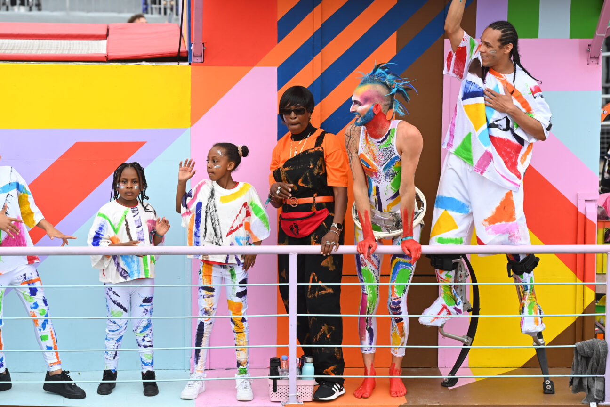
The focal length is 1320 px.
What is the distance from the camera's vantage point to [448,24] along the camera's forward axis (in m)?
7.65

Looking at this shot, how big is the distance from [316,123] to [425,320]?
6.09ft

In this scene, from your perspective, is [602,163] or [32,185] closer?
[32,185]

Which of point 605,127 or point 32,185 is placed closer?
point 32,185

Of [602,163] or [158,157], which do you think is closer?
[158,157]

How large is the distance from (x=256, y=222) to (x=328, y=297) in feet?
2.31

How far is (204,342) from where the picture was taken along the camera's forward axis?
26.8 feet

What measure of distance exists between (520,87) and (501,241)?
0.94 meters

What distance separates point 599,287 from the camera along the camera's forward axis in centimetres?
958

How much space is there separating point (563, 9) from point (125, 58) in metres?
3.09

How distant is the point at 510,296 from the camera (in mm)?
9328

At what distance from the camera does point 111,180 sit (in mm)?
9258

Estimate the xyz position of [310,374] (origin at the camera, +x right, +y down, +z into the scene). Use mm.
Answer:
(32, 1017, 7883)

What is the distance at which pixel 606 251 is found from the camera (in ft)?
24.2

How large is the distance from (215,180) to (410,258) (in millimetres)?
1396

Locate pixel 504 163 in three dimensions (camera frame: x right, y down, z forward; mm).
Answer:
(1207, -243, 7988)

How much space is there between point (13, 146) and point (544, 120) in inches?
144

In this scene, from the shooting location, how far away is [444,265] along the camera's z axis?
26.2ft

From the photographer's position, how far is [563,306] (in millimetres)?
9336

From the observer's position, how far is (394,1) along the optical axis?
9336 millimetres

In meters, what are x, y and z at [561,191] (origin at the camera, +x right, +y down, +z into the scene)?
(1.81, -0.09, 9.35)
